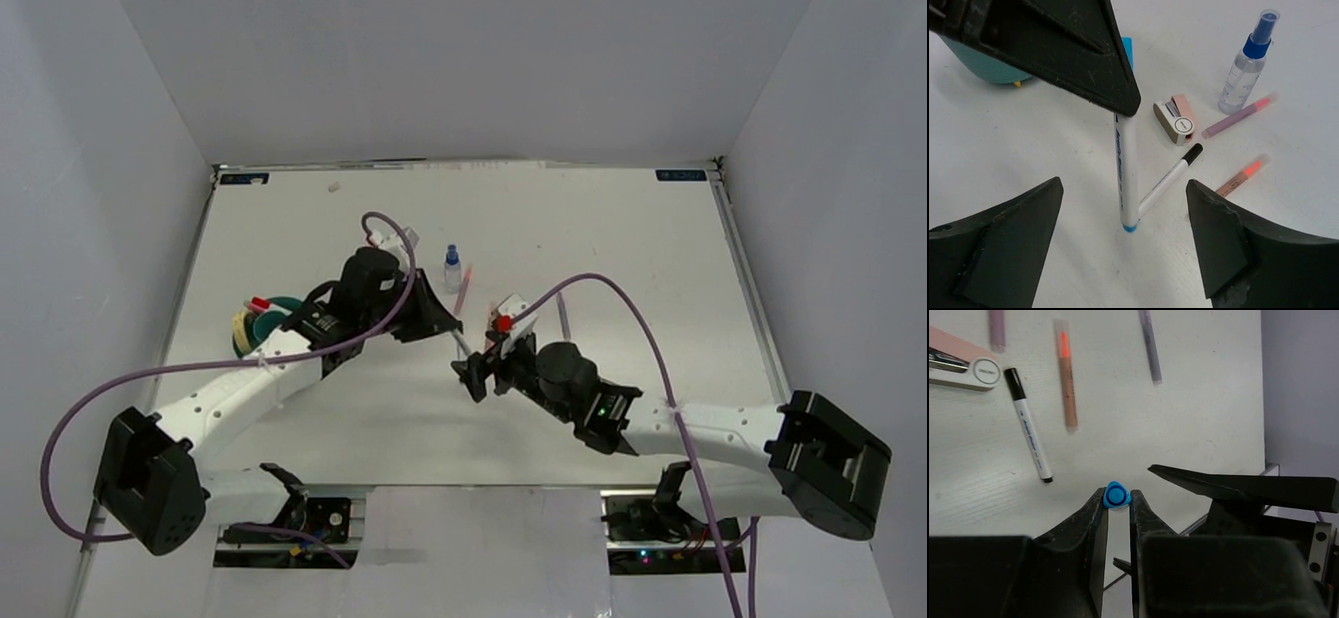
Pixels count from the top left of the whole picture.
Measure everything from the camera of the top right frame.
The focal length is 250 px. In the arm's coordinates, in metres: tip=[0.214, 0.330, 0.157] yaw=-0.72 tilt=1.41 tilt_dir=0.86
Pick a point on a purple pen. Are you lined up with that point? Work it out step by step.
Purple pen: pixel (1240, 115)
Spot straight below the gripper: (1125, 193)
Offset right in the image ~ 0.134 m
Offset up in the image ~ 0.148 m
Image right, in the arm's axes = (cos(yaw), sin(yaw)) = (cos(-0.72), sin(-0.72)) = (0.752, -0.659)
Image up, in the arm's axes = (-sin(yaw), cos(yaw)) = (0.659, 0.752)
Move = offset right * image right + offset up * image up = 0.134 * (0.752, -0.659) + 0.148 * (0.659, 0.752) = (0.198, 0.023) m
Target = tip + move = (0.214, 0.330) + (0.198, 0.023) = (0.412, 0.353) m
Distance to move = sqrt(0.198**2 + 0.023**2) = 0.199 m
Lined up (within 0.02 m)? 0.199 >= 0.02, so no
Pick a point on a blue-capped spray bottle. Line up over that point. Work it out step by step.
Blue-capped spray bottle: pixel (1247, 64)
Spot straight below the gripper: (1125, 193)
Offset right in the image ~ 0.122 m
Offset up in the image ~ 0.156 m
Image right, in the arm's axes = (cos(yaw), sin(yaw)) = (cos(-0.72), sin(-0.72)) = (0.752, -0.659)
Image up, in the arm's axes = (-sin(yaw), cos(yaw)) = (0.659, 0.752)
Move = offset right * image right + offset up * image up = 0.122 * (0.752, -0.659) + 0.156 * (0.659, 0.752) = (0.195, 0.037) m
Target = tip + move = (0.214, 0.330) + (0.195, 0.037) = (0.409, 0.367) m
Distance to move = sqrt(0.195**2 + 0.037**2) = 0.198 m
Already lined up (within 0.02 m)? 0.198 >= 0.02, so no
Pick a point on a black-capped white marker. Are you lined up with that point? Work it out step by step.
Black-capped white marker: pixel (1169, 180)
Spot straight below the gripper: (1125, 193)
Offset right in the image ~ 0.038 m
Offset up in the image ~ 0.063 m
Image right, in the arm's axes = (cos(yaw), sin(yaw)) = (cos(-0.72), sin(-0.72)) = (0.752, -0.659)
Image up, in the arm's axes = (-sin(yaw), cos(yaw)) = (0.659, 0.752)
Move = offset right * image right + offset up * image up = 0.038 * (0.752, -0.659) + 0.063 * (0.659, 0.752) = (0.070, 0.022) m
Target = tip + move = (0.214, 0.330) + (0.070, 0.022) = (0.284, 0.352) m
Distance to move = sqrt(0.070**2 + 0.022**2) = 0.073 m
Lined up (within 0.02 m)? 0.073 >= 0.02, so no
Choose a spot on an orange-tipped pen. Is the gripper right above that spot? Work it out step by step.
Orange-tipped pen: pixel (1243, 173)
Spot straight below the gripper: (1125, 193)
Offset right in the image ~ 0.122 m
Offset up in the image ~ 0.067 m
Image right, in the arm's axes = (cos(yaw), sin(yaw)) = (cos(-0.72), sin(-0.72)) = (0.752, -0.659)
Image up, in the arm's axes = (-sin(yaw), cos(yaw)) = (0.659, 0.752)
Move = offset right * image right + offset up * image up = 0.122 * (0.752, -0.659) + 0.067 * (0.659, 0.752) = (0.136, -0.030) m
Target = tip + move = (0.214, 0.330) + (0.136, -0.030) = (0.350, 0.300) m
Distance to move = sqrt(0.136**2 + (-0.030)**2) = 0.139 m
Lined up (within 0.02 m)? 0.139 >= 0.02, so no
